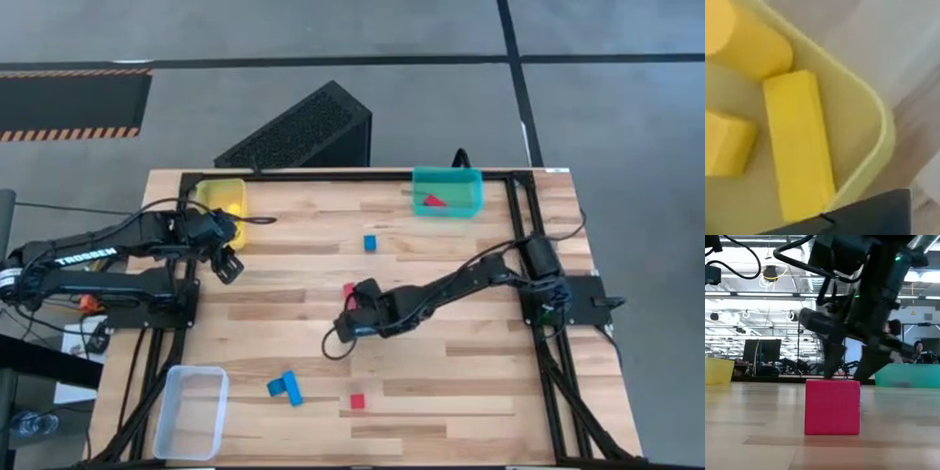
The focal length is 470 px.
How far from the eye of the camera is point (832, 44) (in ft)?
0.872

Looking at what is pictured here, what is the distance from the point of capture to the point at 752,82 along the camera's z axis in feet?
0.911

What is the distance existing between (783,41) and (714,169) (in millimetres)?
76

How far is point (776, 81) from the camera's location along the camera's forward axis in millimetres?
255

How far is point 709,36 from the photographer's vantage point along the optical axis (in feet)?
0.710

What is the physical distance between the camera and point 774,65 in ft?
0.842

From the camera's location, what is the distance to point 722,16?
21.6 cm

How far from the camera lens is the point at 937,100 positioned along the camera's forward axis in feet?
0.791

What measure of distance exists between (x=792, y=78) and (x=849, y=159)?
0.170 feet

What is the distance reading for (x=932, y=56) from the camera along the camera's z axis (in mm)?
245

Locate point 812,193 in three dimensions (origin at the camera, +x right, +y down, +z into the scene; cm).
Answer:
(-0.4, 3.9, 24.2)

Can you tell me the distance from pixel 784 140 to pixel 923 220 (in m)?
0.082

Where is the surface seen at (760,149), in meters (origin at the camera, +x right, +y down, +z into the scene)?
(-0.032, 0.018, 0.271)

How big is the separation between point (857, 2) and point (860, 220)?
199 millimetres

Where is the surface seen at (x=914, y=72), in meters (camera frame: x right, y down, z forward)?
(0.050, -0.024, 0.247)

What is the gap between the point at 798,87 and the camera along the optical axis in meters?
0.251
